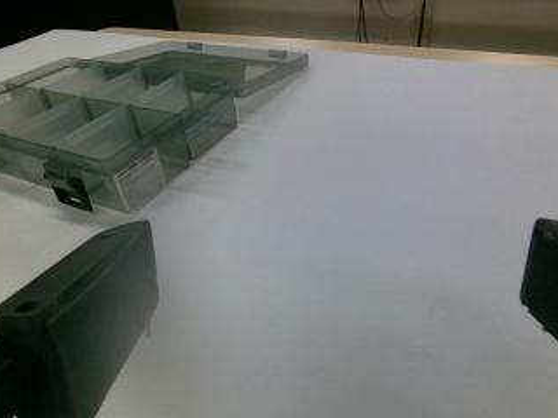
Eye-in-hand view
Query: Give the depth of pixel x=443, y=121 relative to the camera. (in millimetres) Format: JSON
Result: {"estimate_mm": 295}
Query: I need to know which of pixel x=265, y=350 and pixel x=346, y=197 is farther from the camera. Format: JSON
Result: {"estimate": "pixel x=346, y=197"}
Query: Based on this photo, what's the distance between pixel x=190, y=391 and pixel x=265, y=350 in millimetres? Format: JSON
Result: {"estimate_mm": 33}
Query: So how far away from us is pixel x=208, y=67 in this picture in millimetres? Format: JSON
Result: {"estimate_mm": 427}
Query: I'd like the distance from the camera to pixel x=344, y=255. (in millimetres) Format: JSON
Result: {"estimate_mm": 198}
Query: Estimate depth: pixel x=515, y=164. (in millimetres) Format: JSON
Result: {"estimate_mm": 242}
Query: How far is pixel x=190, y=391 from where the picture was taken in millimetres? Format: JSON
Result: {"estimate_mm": 153}
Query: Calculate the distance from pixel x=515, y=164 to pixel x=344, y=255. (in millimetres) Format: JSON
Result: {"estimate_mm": 141}
